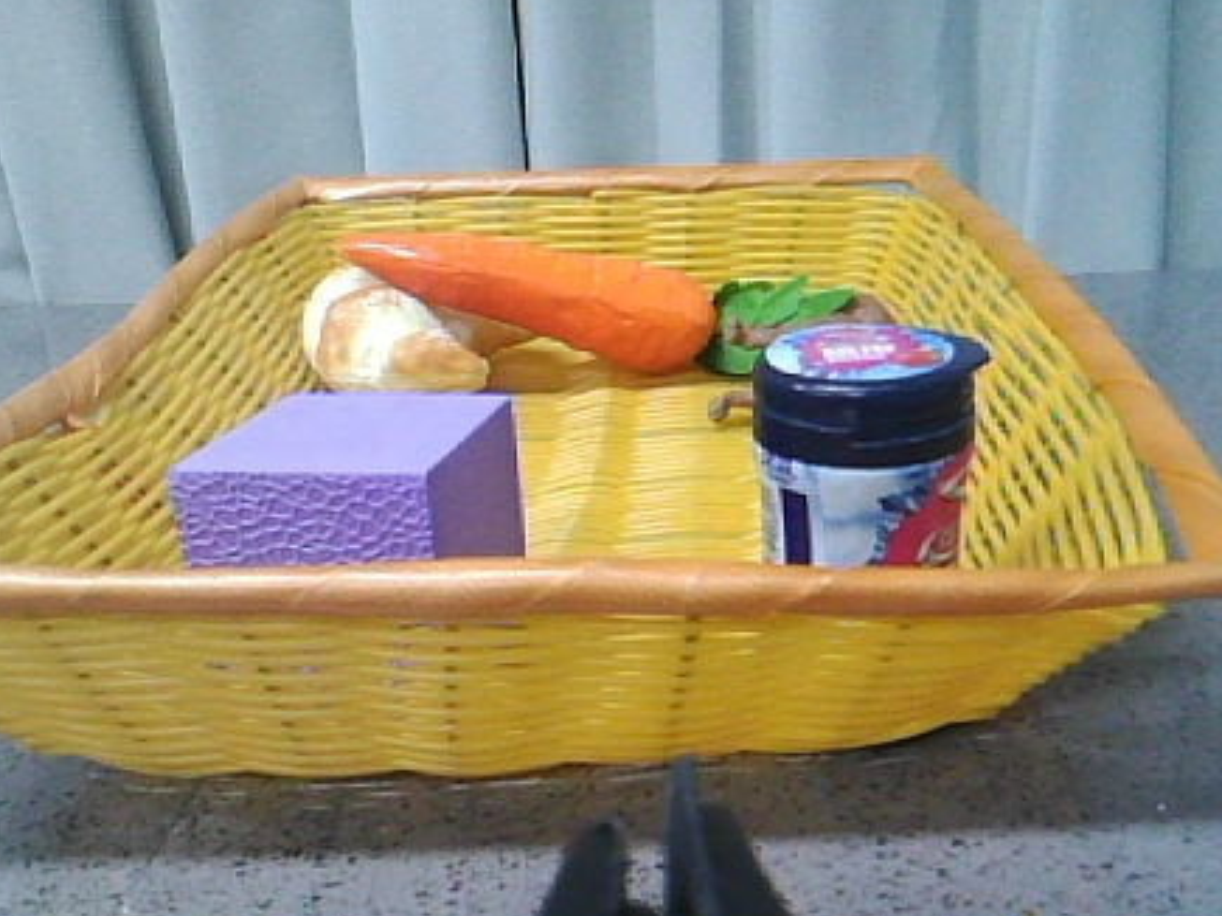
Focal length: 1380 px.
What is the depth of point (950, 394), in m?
0.28
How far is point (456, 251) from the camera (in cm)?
50.3
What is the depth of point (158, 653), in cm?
26.3
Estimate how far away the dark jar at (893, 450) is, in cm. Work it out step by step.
Real size ≈ 4.6 cm
Edges: (755, 433), (972, 460)
Size in pixels = sqrt((972 - 755)^2 + (460 - 433)^2) = 219 px
Distance = focal length * real size / size in pixels = 1380 * 4.6 / 219 = 29.0 cm
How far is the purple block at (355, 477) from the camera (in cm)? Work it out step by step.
Real size ≈ 8.0 cm
Edges: (169, 483), (517, 472)
Size in pixels = sqrt((517 - 169)^2 + (483 - 472)^2) = 348 px
Distance = focal length * real size / size in pixels = 1380 * 8.0 / 348 = 31.7 cm
